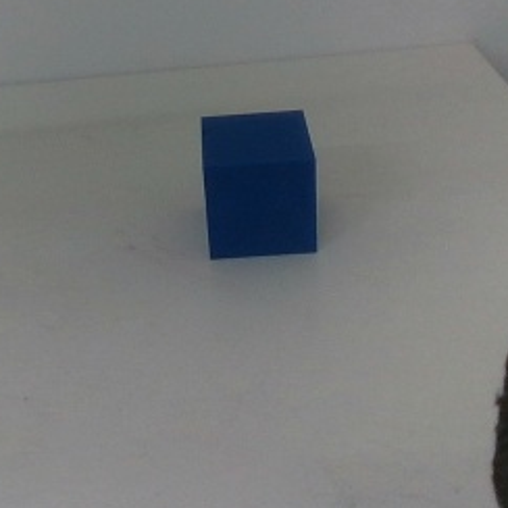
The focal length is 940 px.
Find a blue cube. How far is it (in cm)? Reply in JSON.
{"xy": [257, 186], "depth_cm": 43.3}
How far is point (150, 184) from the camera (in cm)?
52.6
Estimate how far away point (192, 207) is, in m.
0.500
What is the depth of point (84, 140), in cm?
58.1
